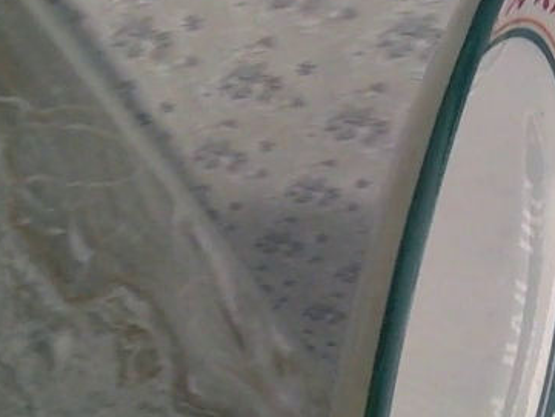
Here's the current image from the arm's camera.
the spot at pixel (249, 342) distance from viewpoint: 59 centimetres.
depth of the spot at pixel (0, 383): 36 centimetres.
the spot at pixel (179, 65) to the spot at pixel (0, 383) straight line: 26 centimetres.
the spot at pixel (383, 17) z distance from camera: 41 centimetres.
